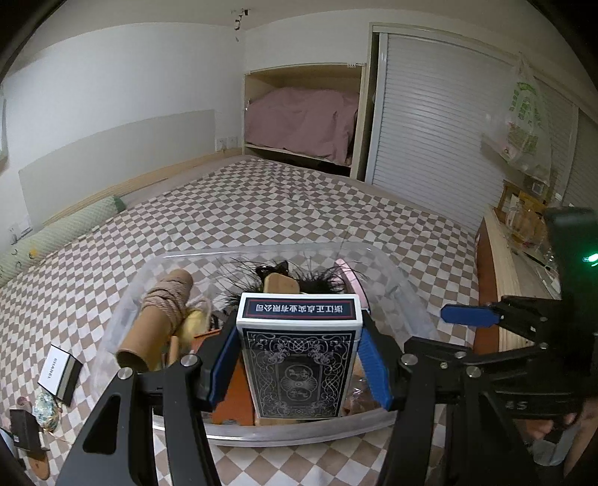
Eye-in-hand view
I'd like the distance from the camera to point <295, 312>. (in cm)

10.8 centimetres

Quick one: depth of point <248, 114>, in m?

1.250 metres

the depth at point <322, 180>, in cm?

107.6 centimetres

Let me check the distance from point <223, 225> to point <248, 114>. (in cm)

94.0 centimetres

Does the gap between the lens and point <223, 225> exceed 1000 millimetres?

no

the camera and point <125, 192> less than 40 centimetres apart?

no

